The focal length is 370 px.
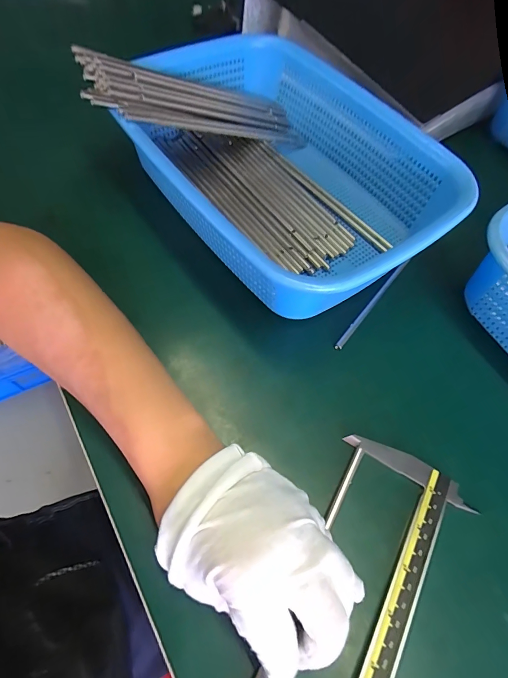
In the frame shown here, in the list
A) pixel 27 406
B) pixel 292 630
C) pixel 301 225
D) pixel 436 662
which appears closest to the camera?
pixel 292 630

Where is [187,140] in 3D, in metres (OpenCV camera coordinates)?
(-0.067, -0.200, 0.375)

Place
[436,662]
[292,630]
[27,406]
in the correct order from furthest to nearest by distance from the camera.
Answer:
[27,406] > [436,662] > [292,630]

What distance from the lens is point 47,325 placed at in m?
0.22

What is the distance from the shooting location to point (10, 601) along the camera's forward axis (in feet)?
0.97

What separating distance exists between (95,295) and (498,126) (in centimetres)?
46.7

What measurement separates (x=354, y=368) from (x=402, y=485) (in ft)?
0.29

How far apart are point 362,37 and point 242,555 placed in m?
0.59

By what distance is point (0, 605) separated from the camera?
28.9 centimetres

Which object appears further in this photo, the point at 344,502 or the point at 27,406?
the point at 27,406

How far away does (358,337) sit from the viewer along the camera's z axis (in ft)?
0.98

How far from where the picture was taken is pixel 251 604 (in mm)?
165

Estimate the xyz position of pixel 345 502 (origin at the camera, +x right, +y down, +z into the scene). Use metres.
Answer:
(0.058, 0.104, 0.238)

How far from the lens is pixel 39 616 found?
293 mm

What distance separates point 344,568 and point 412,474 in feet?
0.30

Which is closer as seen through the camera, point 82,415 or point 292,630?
point 292,630

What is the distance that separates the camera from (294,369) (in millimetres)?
283

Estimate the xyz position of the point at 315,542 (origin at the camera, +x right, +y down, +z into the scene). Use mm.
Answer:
(30, 100, 182)

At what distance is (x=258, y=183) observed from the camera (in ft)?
1.22

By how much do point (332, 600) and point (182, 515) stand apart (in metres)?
0.08

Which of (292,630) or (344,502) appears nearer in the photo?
(292,630)

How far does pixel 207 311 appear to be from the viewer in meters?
0.30

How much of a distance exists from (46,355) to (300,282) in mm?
158
